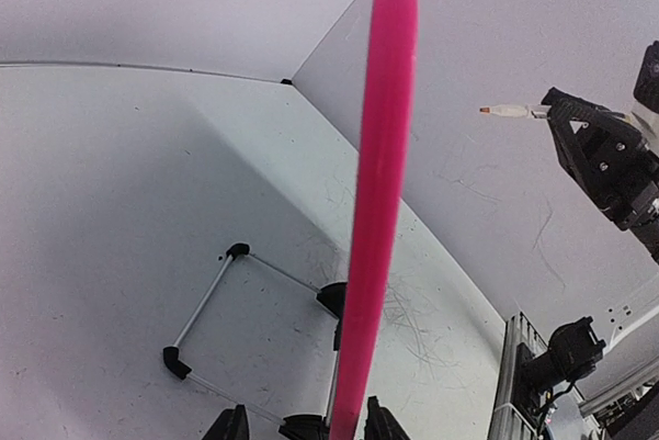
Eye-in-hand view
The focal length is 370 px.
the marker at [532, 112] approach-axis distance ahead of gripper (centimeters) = 17
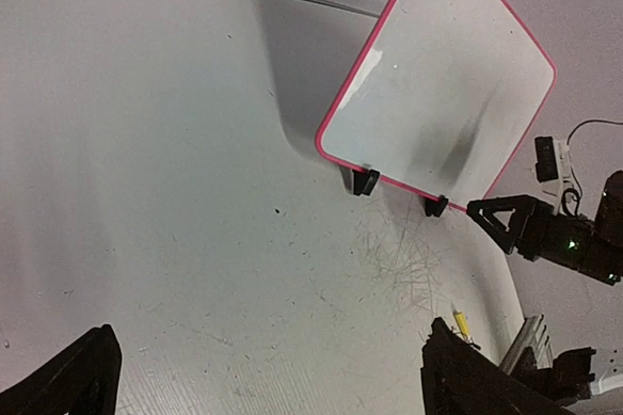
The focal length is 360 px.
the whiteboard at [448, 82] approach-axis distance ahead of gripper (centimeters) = 34
